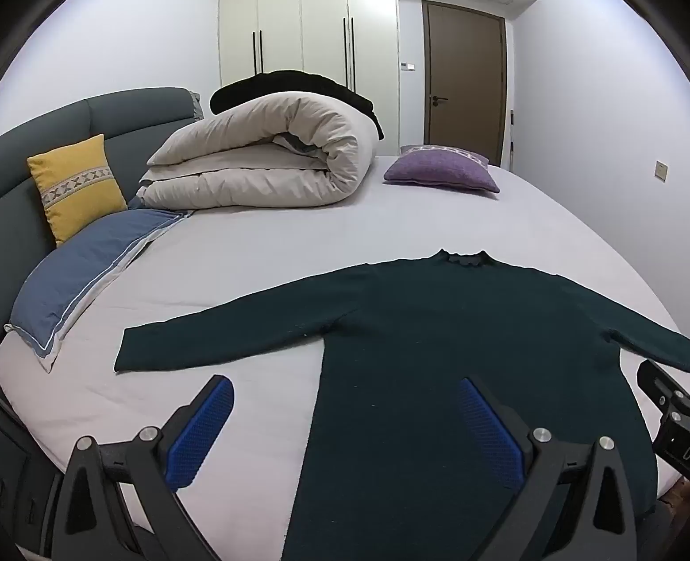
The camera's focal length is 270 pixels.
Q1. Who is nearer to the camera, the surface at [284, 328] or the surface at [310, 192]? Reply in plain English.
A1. Checking the surface at [284, 328] against the surface at [310, 192], the one with less depth is the surface at [284, 328].

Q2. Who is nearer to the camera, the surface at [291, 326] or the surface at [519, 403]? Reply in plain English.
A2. Checking the surface at [291, 326] against the surface at [519, 403], the one with less depth is the surface at [519, 403].

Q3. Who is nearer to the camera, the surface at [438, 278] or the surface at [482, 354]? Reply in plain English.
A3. Checking the surface at [438, 278] against the surface at [482, 354], the one with less depth is the surface at [482, 354].

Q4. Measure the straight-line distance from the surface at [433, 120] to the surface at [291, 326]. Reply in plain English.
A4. The actual distance between the surface at [433, 120] and the surface at [291, 326] is close to 98.8 inches.

